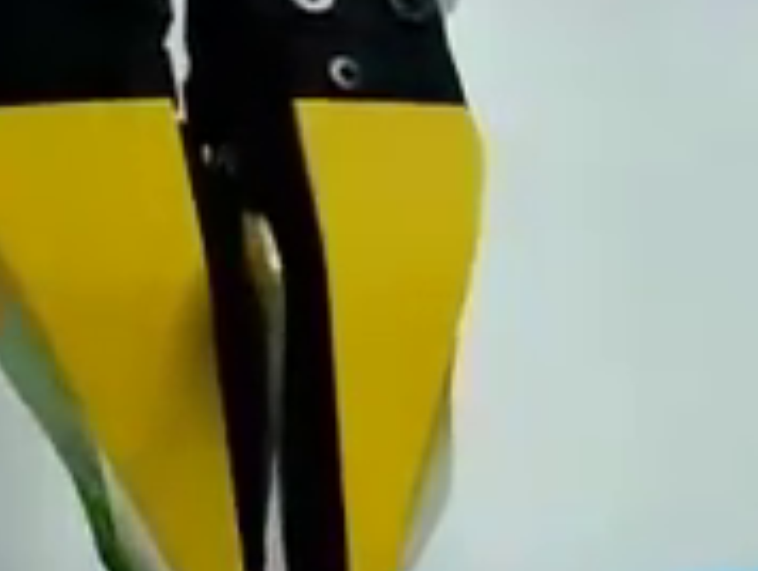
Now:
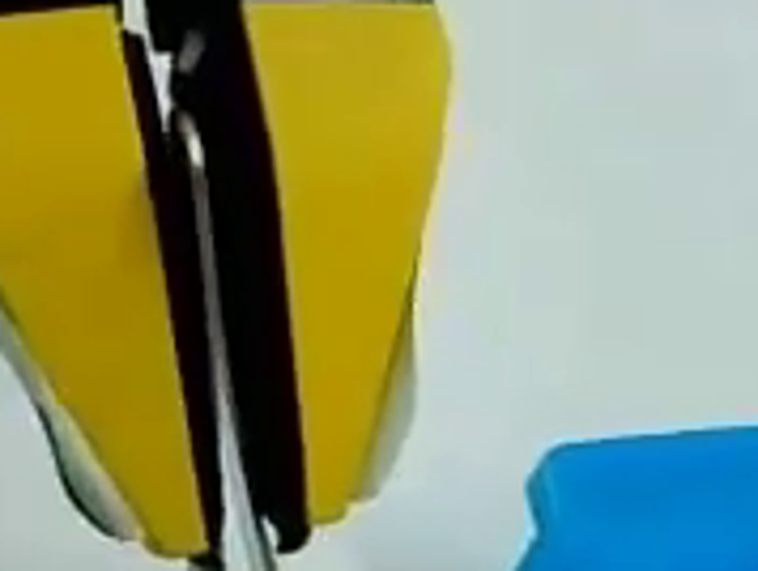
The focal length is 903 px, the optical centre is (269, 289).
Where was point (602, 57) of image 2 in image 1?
[663, 107]
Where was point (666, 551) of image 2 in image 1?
out of view
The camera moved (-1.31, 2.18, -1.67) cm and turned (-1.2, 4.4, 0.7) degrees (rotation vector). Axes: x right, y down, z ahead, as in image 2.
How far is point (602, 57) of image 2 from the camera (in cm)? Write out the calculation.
Same point in image 1: (663, 107)
Lens distortion: too large to triangulate
Depth ≈ 48.1 cm
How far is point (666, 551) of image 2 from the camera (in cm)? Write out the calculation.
Same point in image 1: out of view, so can't triangulate
Depth ≈ 18.8 cm
